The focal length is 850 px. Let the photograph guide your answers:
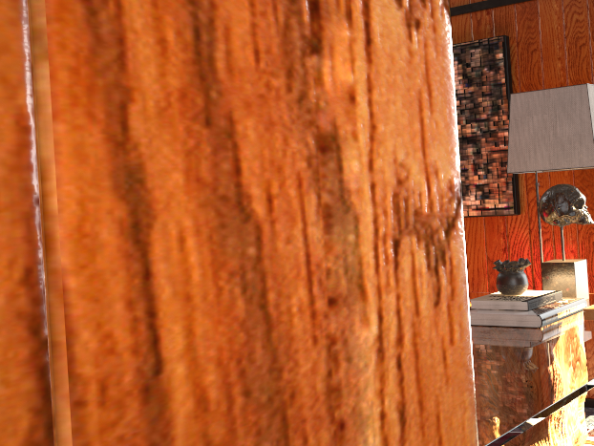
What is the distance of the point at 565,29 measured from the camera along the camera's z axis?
3874 millimetres

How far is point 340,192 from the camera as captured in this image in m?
0.21

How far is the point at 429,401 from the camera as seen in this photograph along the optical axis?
242 mm

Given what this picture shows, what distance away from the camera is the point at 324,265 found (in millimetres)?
206

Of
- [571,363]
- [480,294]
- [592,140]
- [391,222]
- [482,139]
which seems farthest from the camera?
[482,139]

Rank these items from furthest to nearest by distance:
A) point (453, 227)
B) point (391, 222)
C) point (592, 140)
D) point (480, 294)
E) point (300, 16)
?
point (480, 294)
point (592, 140)
point (453, 227)
point (391, 222)
point (300, 16)

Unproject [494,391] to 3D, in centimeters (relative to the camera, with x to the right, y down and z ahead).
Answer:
(40, 34, 171)

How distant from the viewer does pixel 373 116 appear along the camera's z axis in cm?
23

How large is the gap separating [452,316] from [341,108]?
79 mm

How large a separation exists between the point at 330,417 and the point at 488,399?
1516 millimetres

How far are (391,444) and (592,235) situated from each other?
387cm

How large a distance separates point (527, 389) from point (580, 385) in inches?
4.2

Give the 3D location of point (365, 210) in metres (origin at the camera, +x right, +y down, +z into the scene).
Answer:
(0.02, 0.00, 0.22)

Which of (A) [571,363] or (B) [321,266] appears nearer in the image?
(B) [321,266]

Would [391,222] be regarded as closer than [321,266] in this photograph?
No

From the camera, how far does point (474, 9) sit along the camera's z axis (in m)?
4.14

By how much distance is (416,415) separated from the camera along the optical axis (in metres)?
0.24

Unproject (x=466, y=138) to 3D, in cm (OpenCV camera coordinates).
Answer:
(85, -42, 417)

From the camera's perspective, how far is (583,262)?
291 cm

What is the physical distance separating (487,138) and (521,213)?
1.31ft

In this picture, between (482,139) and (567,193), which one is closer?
(567,193)

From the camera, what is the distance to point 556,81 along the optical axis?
154 inches
